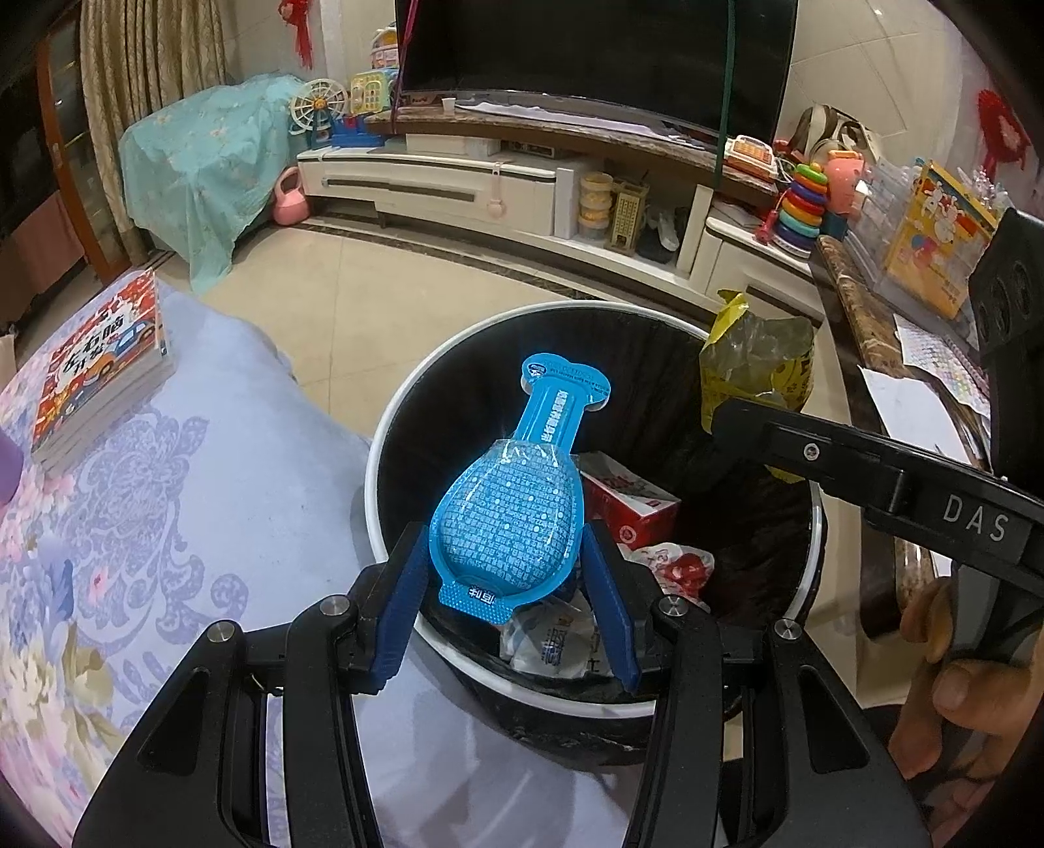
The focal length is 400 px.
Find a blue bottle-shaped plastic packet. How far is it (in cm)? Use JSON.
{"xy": [509, 522], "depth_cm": 10.9}
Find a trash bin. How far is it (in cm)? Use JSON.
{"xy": [763, 528], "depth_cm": 17.0}
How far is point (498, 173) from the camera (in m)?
0.951
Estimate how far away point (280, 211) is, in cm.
134.1
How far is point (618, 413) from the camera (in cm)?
25.3
